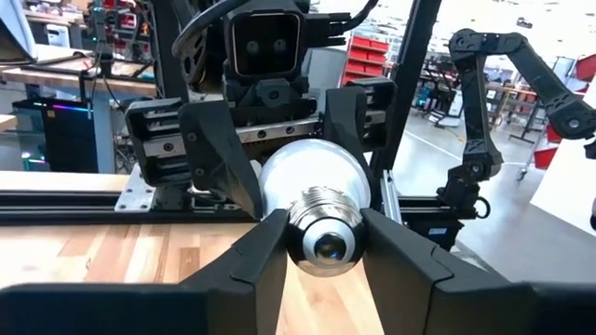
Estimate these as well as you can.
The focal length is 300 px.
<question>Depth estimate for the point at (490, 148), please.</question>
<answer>61.9 centimeters.</answer>
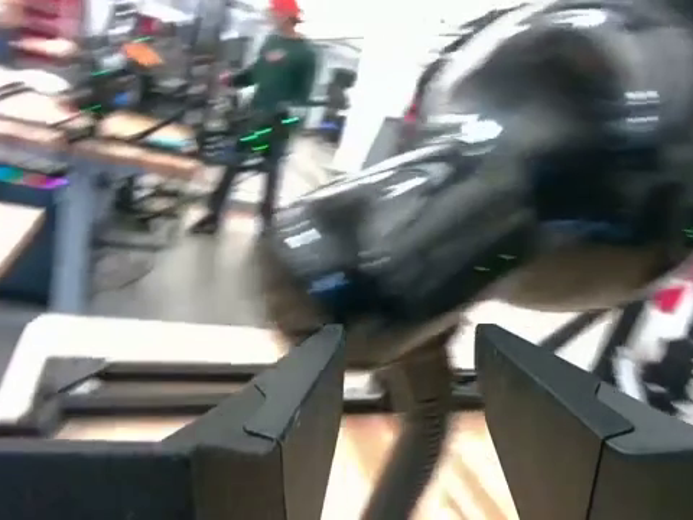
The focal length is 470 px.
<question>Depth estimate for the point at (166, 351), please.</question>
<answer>55.0 centimeters.</answer>
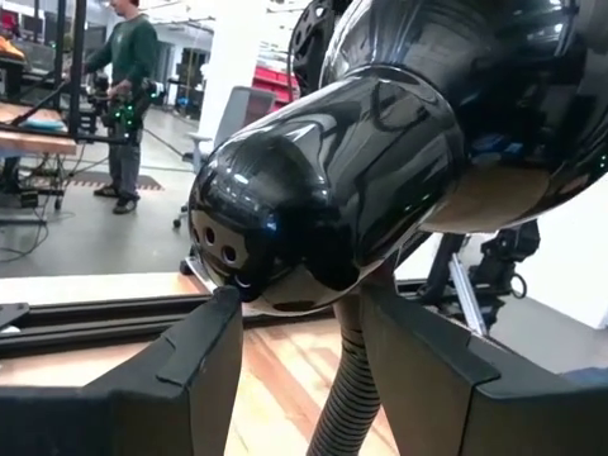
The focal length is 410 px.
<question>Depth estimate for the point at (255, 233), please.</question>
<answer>9.4 centimeters.</answer>
